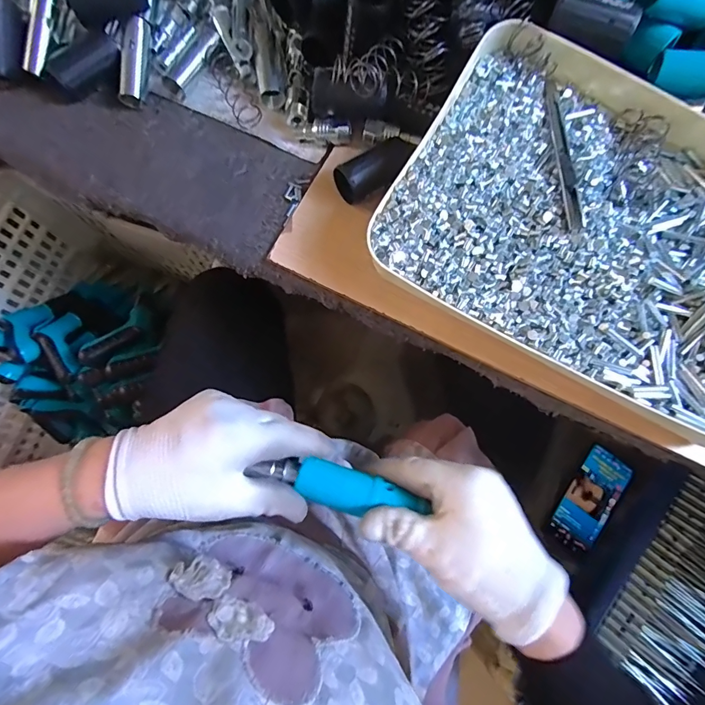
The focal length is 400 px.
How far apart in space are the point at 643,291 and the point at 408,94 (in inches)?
9.69

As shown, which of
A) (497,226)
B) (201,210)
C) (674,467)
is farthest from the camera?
(674,467)

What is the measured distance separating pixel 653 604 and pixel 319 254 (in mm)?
587

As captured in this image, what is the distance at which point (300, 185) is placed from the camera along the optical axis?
0.37 m

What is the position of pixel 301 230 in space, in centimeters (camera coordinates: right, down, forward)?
(-4.4, -10.6, 35.1)

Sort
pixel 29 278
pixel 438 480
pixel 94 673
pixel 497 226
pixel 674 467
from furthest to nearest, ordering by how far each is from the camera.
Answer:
pixel 29 278, pixel 674 467, pixel 497 226, pixel 438 480, pixel 94 673

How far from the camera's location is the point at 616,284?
0.946 feet

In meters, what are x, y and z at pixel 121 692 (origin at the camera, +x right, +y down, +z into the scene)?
(-0.100, 0.146, 0.173)

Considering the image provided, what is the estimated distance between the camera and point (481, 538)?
0.24 metres

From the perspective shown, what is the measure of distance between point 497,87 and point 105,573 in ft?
1.43

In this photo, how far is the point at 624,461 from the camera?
630mm

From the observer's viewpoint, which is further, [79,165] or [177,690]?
[79,165]

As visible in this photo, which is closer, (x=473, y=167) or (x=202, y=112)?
(x=473, y=167)

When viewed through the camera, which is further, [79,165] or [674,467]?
[674,467]

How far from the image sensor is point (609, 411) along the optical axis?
0.32 meters

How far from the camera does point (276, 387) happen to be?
66.7 cm

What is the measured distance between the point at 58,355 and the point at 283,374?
415 mm

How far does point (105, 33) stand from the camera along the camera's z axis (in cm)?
37.3

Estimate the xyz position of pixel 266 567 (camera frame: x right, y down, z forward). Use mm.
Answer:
(-62, 154, 289)

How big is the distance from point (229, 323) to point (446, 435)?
1.186 feet

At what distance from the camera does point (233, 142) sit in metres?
0.38

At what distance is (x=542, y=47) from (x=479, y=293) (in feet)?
0.66

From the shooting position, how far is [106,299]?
32.01 inches
